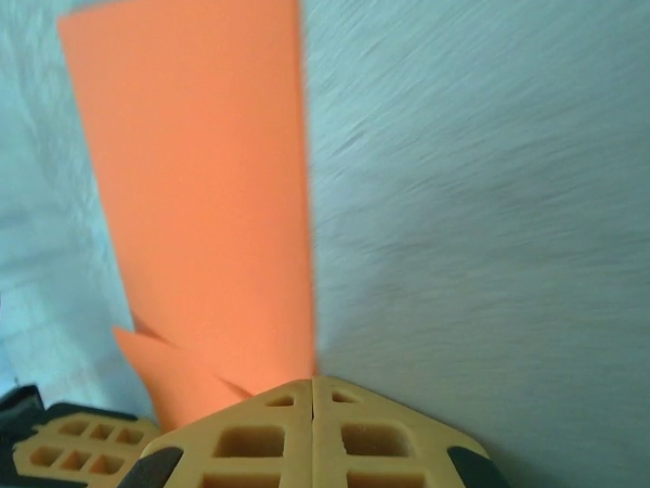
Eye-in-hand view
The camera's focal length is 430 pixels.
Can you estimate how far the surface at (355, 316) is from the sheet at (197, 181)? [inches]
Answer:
2.0 inches
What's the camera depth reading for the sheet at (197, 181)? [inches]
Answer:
4.0 inches
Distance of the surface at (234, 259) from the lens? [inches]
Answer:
3.9 inches
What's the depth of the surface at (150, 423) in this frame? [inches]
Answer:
7.4 inches
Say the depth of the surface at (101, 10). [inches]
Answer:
4.4 inches
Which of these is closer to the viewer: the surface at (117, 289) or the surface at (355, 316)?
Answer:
the surface at (355, 316)
